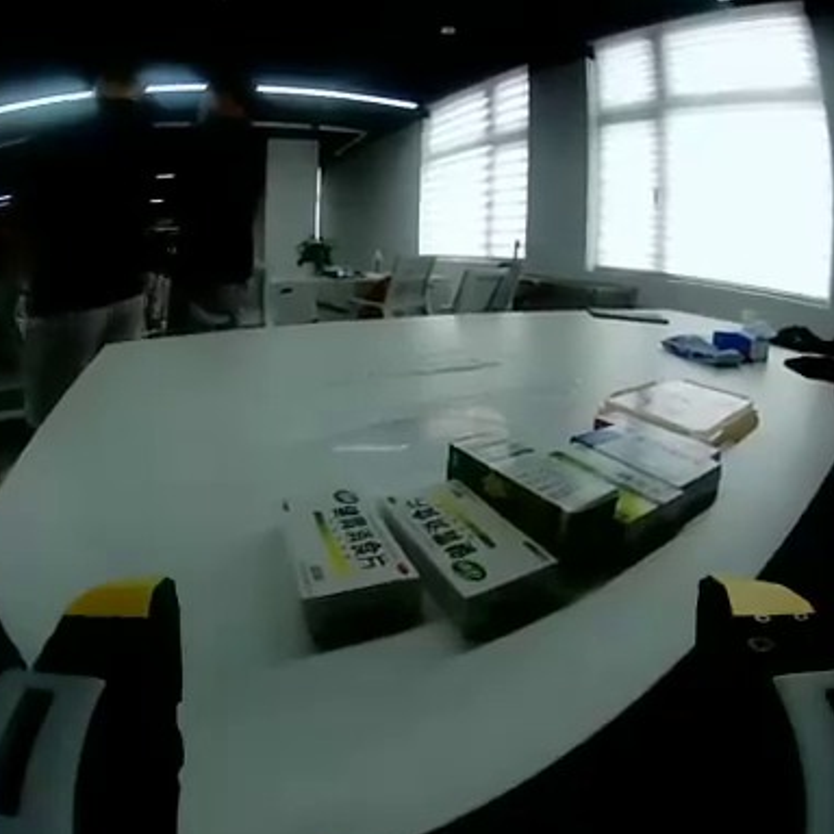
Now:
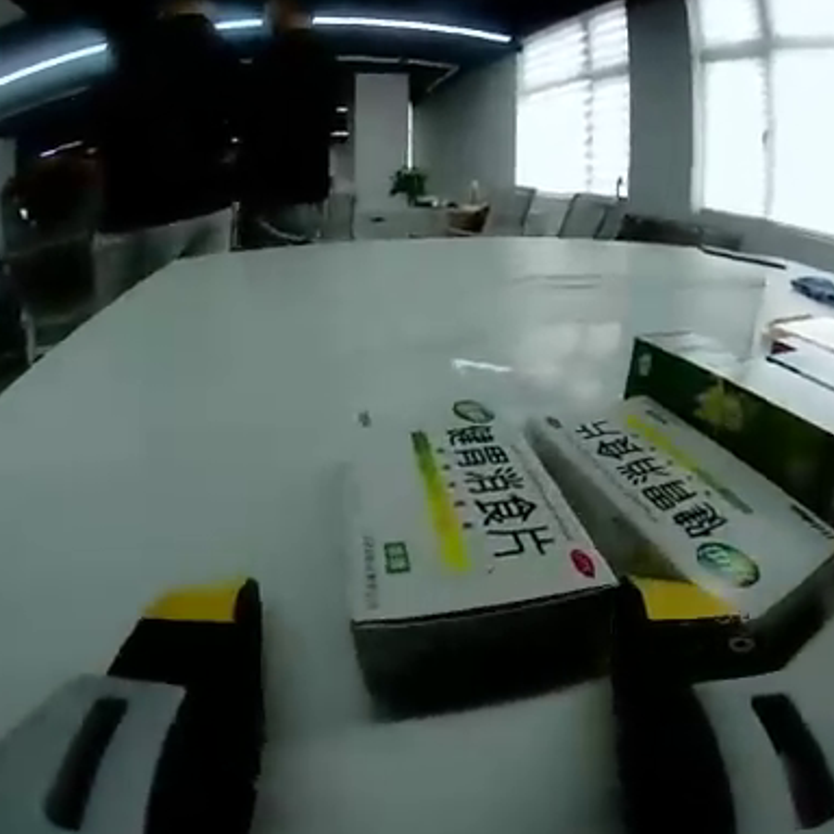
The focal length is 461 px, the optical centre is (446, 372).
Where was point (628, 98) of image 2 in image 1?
[527, 162]
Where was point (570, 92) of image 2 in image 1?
[472, 157]
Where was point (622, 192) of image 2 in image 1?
[520, 254]
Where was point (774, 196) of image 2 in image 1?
[666, 250]
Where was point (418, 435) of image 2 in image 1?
[317, 513]
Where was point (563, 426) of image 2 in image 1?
[397, 502]
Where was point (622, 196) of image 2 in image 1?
[520, 258]
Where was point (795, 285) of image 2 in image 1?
[665, 345]
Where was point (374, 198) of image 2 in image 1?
[283, 268]
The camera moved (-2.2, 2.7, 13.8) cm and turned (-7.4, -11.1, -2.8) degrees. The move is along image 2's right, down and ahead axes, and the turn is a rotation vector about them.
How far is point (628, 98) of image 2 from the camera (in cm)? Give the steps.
In image 1: (527, 162)
Lens distortion: too large to triangulate
Depth by eye ≈ 309.2 cm
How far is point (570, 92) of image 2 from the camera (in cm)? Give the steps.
In image 1: (472, 157)
Lens distortion: too large to triangulate
Depth by eye ≈ 374.2 cm
